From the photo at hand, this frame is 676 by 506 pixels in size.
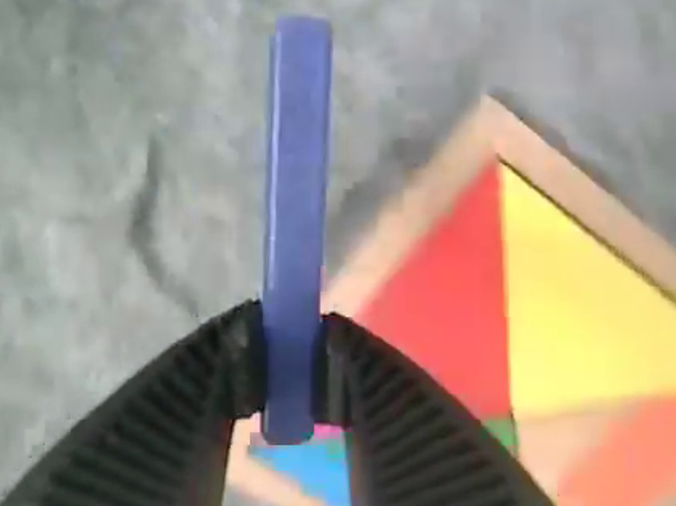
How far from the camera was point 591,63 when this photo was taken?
177 mm

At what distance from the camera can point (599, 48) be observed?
0.579ft

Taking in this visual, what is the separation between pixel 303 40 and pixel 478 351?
0.341 ft

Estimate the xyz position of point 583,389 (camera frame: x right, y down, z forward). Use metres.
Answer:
(0.065, 0.036, 0.193)

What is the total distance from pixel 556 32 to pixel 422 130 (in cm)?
4.0

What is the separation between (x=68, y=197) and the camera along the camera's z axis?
18.1 cm

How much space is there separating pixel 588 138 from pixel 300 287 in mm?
100

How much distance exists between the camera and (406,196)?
17.7 cm

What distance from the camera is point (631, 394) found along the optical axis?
19.5 centimetres

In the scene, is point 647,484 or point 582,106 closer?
point 582,106

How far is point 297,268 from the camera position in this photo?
121 mm

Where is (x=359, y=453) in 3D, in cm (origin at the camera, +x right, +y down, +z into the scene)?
(0.3, 2.6, 9.7)

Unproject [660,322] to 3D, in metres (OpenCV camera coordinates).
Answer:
(0.084, 0.018, 0.189)

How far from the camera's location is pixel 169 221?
0.604 feet

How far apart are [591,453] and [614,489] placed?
0.045 feet

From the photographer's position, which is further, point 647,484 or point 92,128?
point 647,484

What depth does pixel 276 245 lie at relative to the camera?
12.0 cm

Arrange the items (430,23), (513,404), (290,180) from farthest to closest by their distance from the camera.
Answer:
1. (513,404)
2. (430,23)
3. (290,180)

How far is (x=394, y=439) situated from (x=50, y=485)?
0.141ft

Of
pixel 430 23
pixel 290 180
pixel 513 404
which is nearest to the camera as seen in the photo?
pixel 290 180

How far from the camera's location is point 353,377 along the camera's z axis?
112mm

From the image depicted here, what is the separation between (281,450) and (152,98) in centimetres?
9.8

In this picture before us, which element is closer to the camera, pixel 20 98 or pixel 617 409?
pixel 20 98
